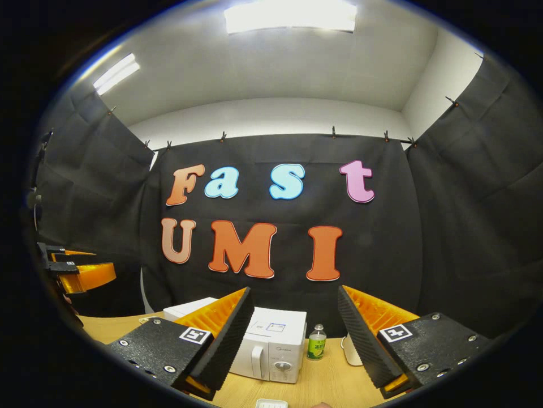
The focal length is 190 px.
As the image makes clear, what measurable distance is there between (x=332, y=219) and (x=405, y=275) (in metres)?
0.50

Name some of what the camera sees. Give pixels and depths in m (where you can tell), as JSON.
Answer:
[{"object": "wooden bench", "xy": [321, 385]}, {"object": "small green bottle", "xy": [317, 343], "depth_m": 0.410}, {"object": "oven", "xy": [279, 348]}]

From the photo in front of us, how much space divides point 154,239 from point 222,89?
2078 mm

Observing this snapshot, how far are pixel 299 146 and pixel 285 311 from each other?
964 millimetres

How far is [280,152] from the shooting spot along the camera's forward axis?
1.01 meters

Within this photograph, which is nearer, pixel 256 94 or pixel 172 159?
pixel 172 159

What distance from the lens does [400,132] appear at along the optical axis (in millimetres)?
1566

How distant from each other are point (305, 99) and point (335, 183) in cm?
175.2

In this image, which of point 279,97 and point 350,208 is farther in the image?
point 279,97

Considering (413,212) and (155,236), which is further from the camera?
(155,236)

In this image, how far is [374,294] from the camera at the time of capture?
629mm

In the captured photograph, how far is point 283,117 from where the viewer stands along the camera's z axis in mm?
1815

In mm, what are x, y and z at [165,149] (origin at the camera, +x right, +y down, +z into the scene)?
(-887, -501, 1233)

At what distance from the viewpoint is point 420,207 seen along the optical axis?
0.72 meters

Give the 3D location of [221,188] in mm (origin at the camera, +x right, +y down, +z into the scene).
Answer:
(-281, -95, 975)

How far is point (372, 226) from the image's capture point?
753 mm

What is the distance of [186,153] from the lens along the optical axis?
45.53 inches

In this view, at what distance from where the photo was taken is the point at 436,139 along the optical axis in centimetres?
64.3
